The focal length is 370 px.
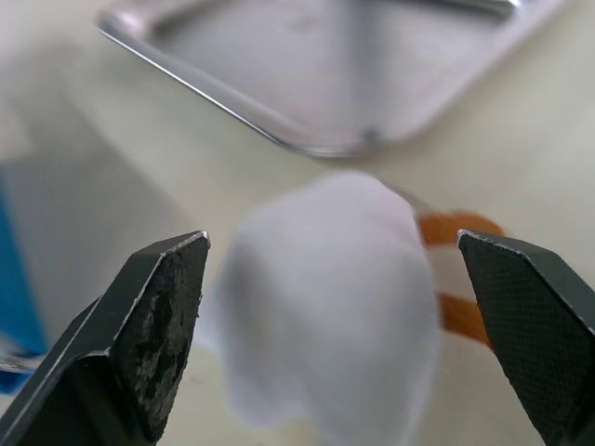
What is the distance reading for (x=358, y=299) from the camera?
0.099m

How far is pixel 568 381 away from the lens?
61 millimetres

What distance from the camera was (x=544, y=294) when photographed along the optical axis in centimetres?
6.5

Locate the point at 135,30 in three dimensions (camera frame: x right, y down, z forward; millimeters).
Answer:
(-136, -159, 305)

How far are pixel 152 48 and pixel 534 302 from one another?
0.309m

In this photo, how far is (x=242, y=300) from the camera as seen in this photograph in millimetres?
111

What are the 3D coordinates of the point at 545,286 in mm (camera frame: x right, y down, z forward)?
(45, 12, 65)

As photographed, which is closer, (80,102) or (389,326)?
(389,326)

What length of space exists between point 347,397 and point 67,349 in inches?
2.48

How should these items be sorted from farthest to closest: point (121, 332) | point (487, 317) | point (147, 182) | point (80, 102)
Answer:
1. point (80, 102)
2. point (147, 182)
3. point (487, 317)
4. point (121, 332)

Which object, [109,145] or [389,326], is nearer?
[389,326]

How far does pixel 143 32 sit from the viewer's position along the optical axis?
305 mm

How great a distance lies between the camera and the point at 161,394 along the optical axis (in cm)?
6.7

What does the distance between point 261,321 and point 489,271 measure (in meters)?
0.062

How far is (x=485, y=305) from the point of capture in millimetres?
87

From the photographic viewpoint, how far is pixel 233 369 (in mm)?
102

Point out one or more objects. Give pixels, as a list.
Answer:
- white wad (339, 325)

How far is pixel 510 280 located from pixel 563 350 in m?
0.017
